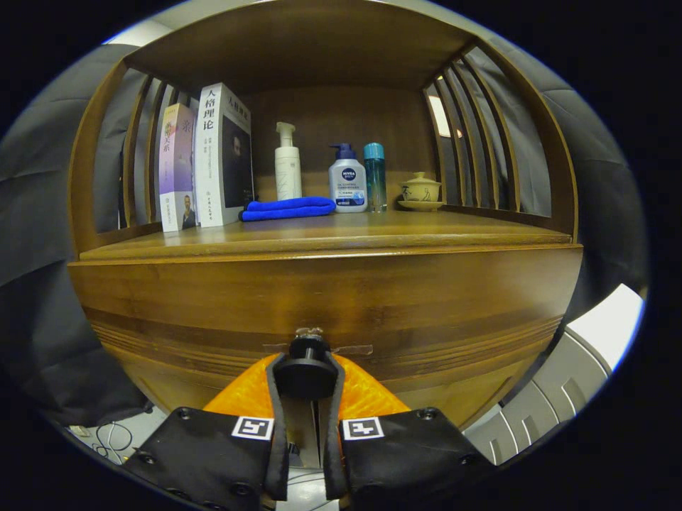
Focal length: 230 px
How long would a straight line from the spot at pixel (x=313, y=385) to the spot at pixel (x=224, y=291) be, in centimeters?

Approximately 9.3 cm.

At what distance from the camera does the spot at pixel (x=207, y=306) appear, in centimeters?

14.7 cm, roughly.

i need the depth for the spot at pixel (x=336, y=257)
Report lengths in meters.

Around 0.139 m.

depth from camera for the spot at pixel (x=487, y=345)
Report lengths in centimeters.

I'd say 16.0 cm.

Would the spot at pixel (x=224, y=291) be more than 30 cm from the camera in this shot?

No.

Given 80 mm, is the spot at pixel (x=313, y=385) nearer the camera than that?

No.

